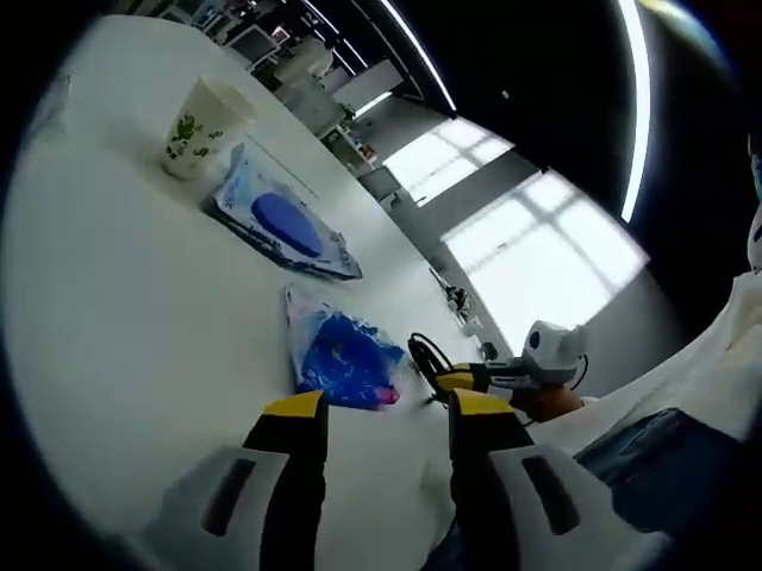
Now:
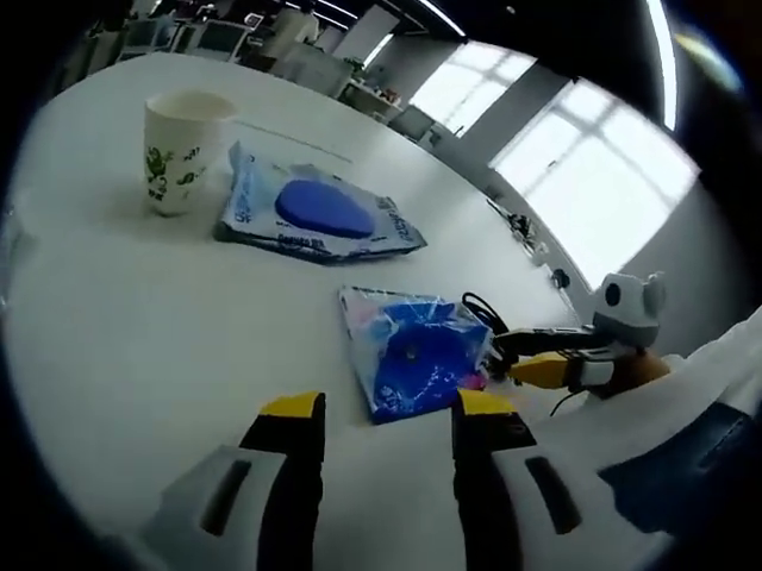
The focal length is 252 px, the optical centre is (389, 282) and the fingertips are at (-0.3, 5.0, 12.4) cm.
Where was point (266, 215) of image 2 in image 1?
[244, 209]
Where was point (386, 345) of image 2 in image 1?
[316, 333]
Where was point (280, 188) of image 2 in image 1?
[259, 193]
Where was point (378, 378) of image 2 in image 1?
[306, 361]
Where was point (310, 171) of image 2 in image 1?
[284, 191]
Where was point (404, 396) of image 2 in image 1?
[325, 383]
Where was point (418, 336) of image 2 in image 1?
[342, 336]
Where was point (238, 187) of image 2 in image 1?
[232, 178]
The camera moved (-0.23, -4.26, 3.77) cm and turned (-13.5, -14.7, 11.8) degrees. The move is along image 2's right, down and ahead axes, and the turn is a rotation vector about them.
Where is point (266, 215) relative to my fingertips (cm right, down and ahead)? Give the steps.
In image 1: (244, 209)
Lens distortion: noticeable, but triangulation still works here
Corrected for the turn = (244, 209) rotated by (13.5, 14.7, -11.8) degrees = (295, 177)
Disparity in y = 177 - 215 = -38 px
Pixels from centre = 177 - 282 = -105 px
Depth = (focal length · move down - pixels from centre · move ahead) / disparity = (252 · (-4.26) - (-105) · 3.77) / (-38) = (-1073.52 - (-395.85)) / (-38) = -677.67 / (-38) = 17.8 cm
Right of the camera ≈ -9.8 cm
Down from the camera ≈ -5.3 cm
Offset = (right, down, depth) - fingertips = (-9.8, -5.3, 17.8) - (-0.3, 5.0, 12.4) = (-9.5, -10.3, 5.4) cm
Between the fingers? no
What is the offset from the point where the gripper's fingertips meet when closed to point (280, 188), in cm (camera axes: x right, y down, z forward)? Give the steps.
In image 1: (259, 193)
Lens distortion: too large to triangulate
Estimated depth ≈ 21.2 cm
Right of the camera ≈ -10.4 cm
Down from the camera ≈ -9.0 cm
Offset = (right, down, depth) - fingertips = (-10.4, -9.0, 21.2) - (-0.3, 5.0, 12.4) = (-10.1, -14.0, 8.8) cm
Between the fingers? no
